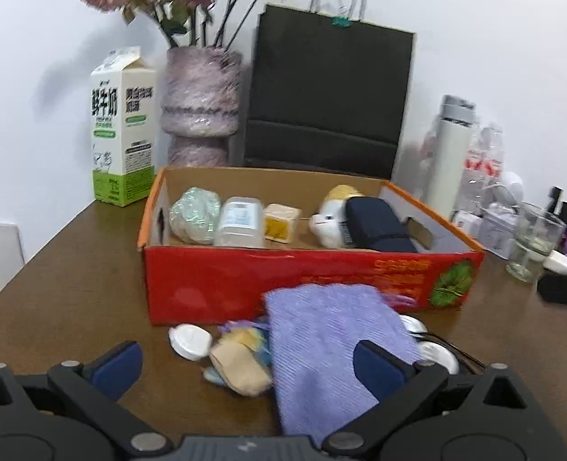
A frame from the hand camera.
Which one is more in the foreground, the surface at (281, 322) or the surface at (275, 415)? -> surface at (275, 415)
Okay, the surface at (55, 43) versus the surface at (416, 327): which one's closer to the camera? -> surface at (416, 327)
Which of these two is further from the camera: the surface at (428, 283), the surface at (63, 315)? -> surface at (428, 283)
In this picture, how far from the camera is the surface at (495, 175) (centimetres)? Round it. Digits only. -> 63
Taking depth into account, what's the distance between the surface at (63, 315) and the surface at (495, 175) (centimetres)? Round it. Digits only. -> 79
